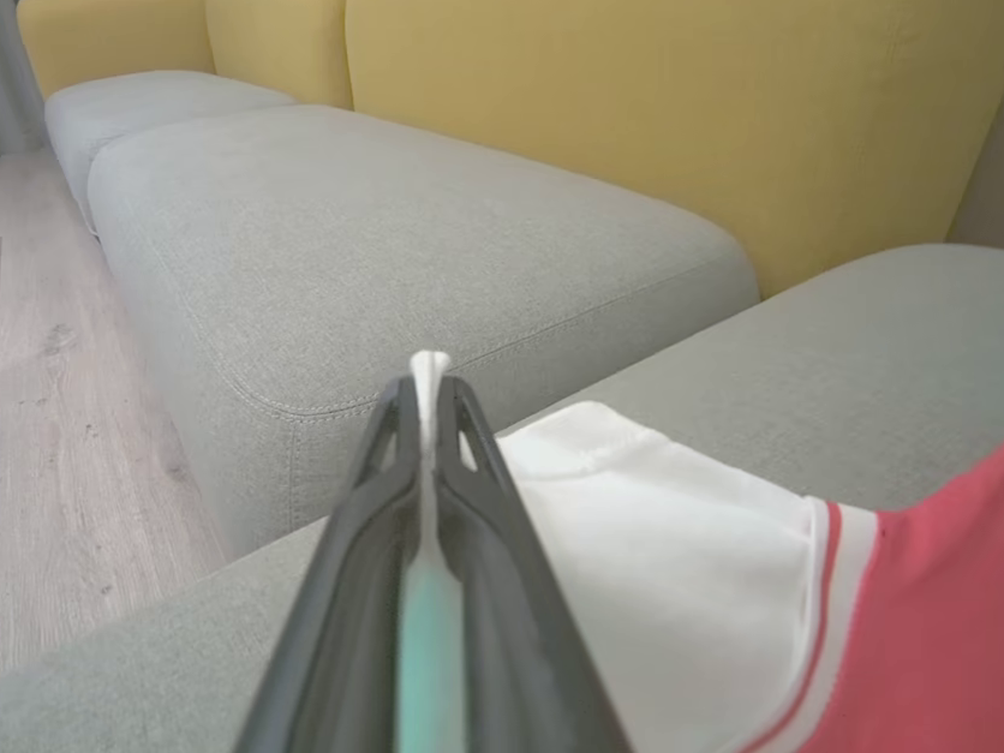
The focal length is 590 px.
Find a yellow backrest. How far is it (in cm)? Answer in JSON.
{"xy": [730, 48], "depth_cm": 60.2}
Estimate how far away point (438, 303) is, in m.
0.48
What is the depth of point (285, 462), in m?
0.41
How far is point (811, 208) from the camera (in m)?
0.59
